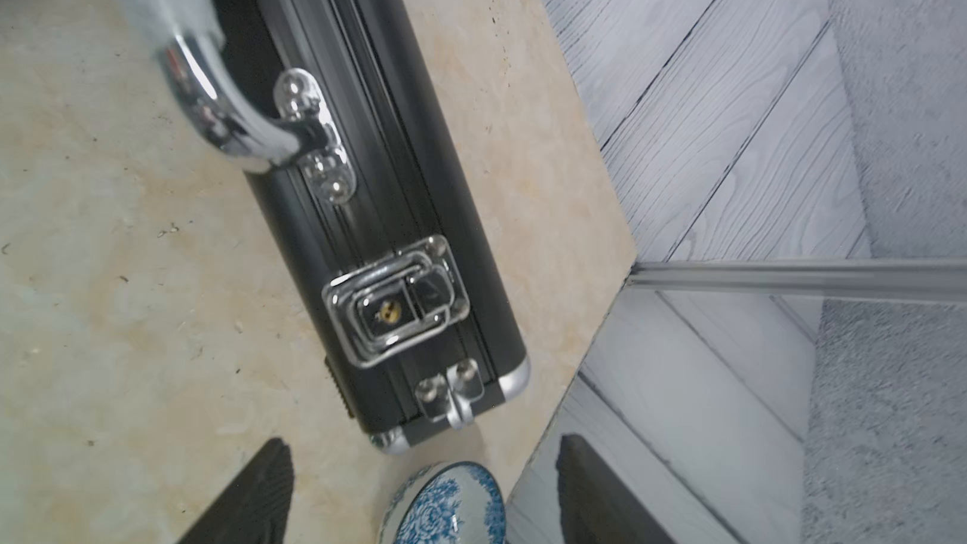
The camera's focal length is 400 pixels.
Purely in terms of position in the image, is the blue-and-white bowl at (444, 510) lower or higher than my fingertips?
Lower
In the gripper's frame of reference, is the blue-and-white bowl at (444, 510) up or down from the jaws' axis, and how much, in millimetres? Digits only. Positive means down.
237
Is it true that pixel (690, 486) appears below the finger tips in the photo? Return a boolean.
True
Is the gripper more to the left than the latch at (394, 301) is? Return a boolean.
False
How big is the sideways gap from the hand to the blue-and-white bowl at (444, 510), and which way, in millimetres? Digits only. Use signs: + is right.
11
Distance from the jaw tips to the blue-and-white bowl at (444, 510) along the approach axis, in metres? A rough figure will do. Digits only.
0.12
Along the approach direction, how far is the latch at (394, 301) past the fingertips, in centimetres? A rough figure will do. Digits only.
3
